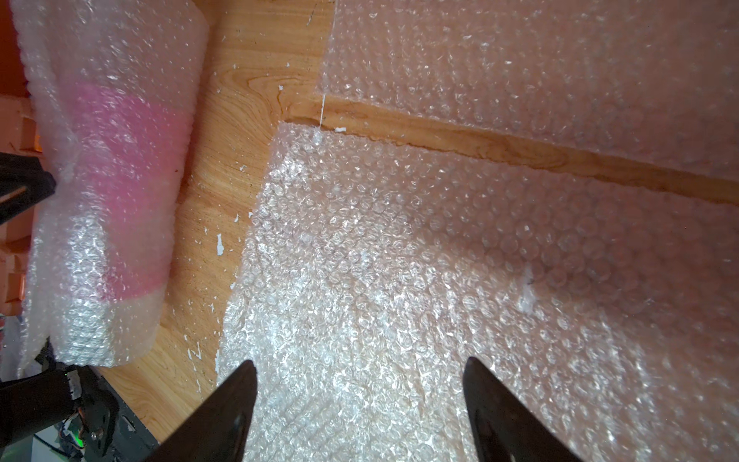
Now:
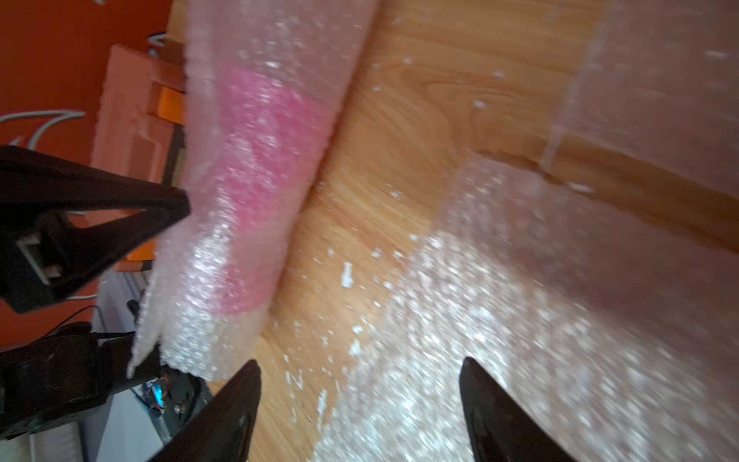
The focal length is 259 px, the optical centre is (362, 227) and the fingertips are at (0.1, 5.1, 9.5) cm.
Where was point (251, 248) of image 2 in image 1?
[129, 233]
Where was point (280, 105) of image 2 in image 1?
[129, 108]
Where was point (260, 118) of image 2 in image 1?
[111, 120]
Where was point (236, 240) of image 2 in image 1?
[109, 226]
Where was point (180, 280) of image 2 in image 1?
[60, 274]
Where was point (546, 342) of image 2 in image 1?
[339, 238]
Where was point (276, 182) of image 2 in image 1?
[139, 172]
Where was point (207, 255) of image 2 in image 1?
[83, 243]
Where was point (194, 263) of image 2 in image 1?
[71, 254]
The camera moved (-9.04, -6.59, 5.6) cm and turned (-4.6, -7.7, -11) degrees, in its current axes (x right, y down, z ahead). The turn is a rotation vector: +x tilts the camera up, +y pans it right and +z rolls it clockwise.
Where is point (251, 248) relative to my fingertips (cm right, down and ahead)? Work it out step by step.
Same point in image 1: (129, 233)
Lens distortion: small
Corrected for the turn = (129, 233) rotated by (4.6, 7.7, 11) degrees = (189, 175)
Disparity in y = 175 − 248 = -73 px
Pixels from centre = 175 − 227 = -52 px
Depth = (focal length × move down − pixels from centre × move ahead) ÷ disparity = (259 × (-6.59) − (-52) × 5.6) ÷ (-73) = (-1706.81 − (-291.2)) ÷ (-73) = -1415.61 ÷ (-73) = 19.4 cm
Right of the camera = (x − centre x) × depth ÷ focal length = (251 − 362) × 19.4 ÷ 259 = -8.3 cm
Down from the camera = (y − centre y) × depth ÷ focal length = (248 − 227) × 19.4 ÷ 259 = 1.6 cm
Offset = (right, down, depth) − fingertips = (-8.3, 1.6, 19.4) − (0.1, 5.1, 9.5) = (-8.4, -3.5, 9.9) cm
Between the fingers? no
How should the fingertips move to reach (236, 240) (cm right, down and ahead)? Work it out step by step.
Same point in image 1: (109, 226)
Lens distortion: small
Corrected for the turn = (109, 226) rotated by (4.6, 7.7, 11) degrees = (173, 166)
Disparity in y = 166 − 240 = -74 px
Pixels from centre = 166 − 227 = -61 px
Depth = (focal length × move down − pixels from centre × move ahead) ÷ disparity = (259 × (-6.59) − (-61) × 5.6) ÷ (-74) = (-1706.81 − (-341.6)) ÷ (-74) = -1365.21 ÷ (-74) = 18.4 cm
Right of the camera = (x − centre x) × depth ÷ focal length = (236 − 362) × 18.4 ÷ 259 = -9.0 cm
Down from the camera = (y − centre y) × depth ÷ focal length = (240 − 227) × 18.4 ÷ 259 = 0.9 cm
Offset = (right, down, depth) − fingertips = (-9.0, 0.9, 18.4) − (0.1, 5.1, 9.5) = (-9.1, -4.2, 8.9) cm
Between the fingers? no
